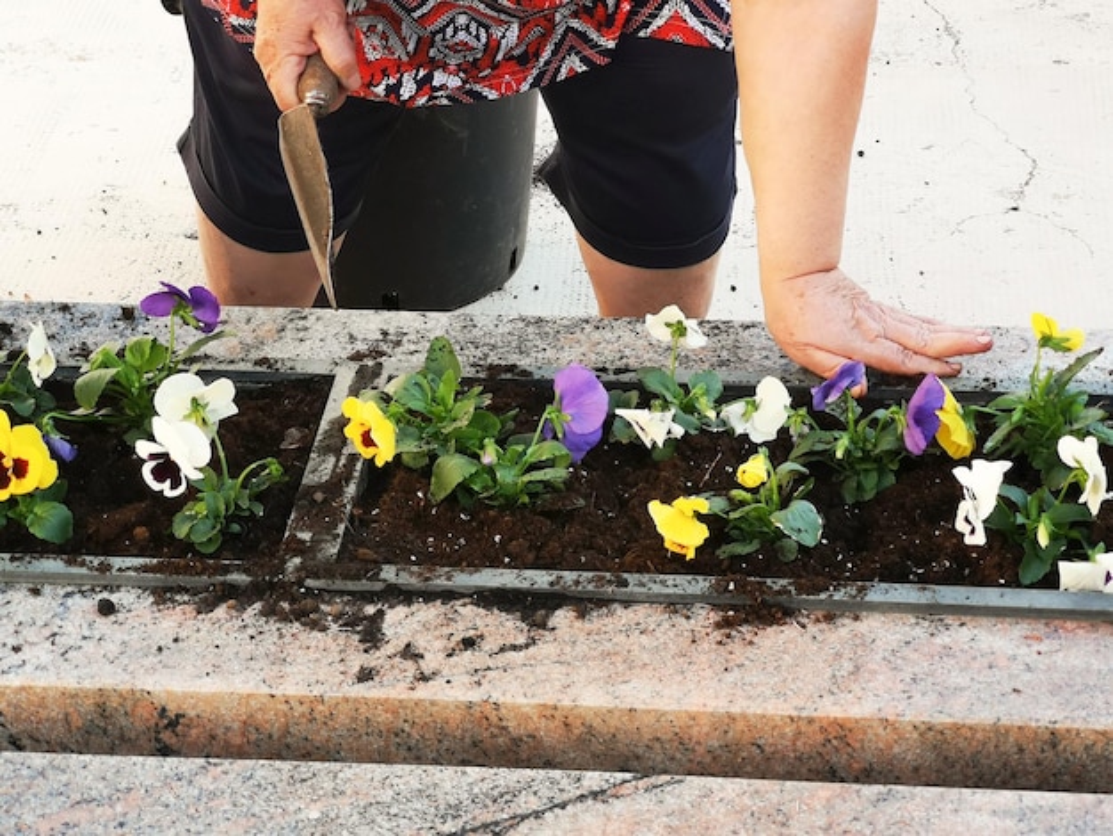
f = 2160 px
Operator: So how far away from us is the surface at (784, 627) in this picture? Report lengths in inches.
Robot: Its depth is about 58.8 inches.
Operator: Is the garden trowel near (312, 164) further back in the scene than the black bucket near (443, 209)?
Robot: No
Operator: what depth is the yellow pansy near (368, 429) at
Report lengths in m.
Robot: 1.567 metres, roughly.
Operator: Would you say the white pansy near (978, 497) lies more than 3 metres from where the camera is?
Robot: No
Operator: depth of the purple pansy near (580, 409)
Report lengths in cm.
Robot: Close to 160.3 centimetres.
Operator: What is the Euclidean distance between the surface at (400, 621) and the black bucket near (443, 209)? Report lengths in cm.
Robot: About 93.3 centimetres apart.
